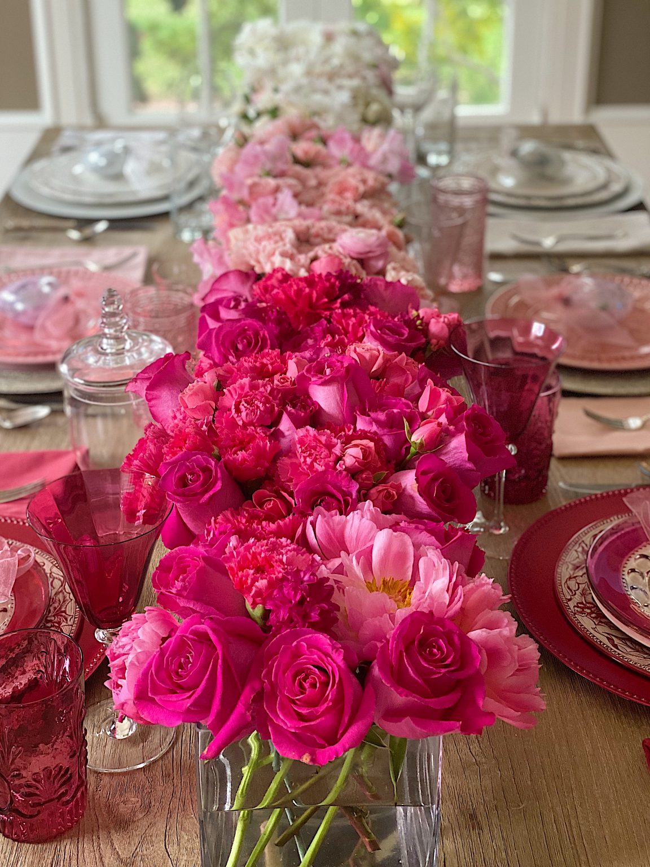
- How far off is the apothecary jar lid at [111, 350] from whoever took this picture (centimetres)? Use a full sentence.
- The distance from the camera to the apothecary jar lid at [111, 350] is 141 cm.
- From this vantage point, how far off is the pink tumbler glass at [457, 233] (centimetres)? Use a full sentence.
- The pink tumbler glass at [457, 233] appears at a camera distance of 186 cm.
- how far between the white dinner plate at [95, 211] and the small red glass cup at [531, 450]
I need it in centimetres. Use a full sentence.
- The actual distance between the white dinner plate at [95, 211] and the small red glass cup at [531, 450] is close to 95 cm.
- depth from camera for the white dinner plate at [95, 211]
I need it in centimetres. Use a full sentence.
- The white dinner plate at [95, 211] has a depth from the camera of 216 cm.
- How far away from the viewer does the small red glass cup at [531, 450] sit (centimetres)? Use a full sentence.
- The camera sees the small red glass cup at [531, 450] at a depth of 141 cm.
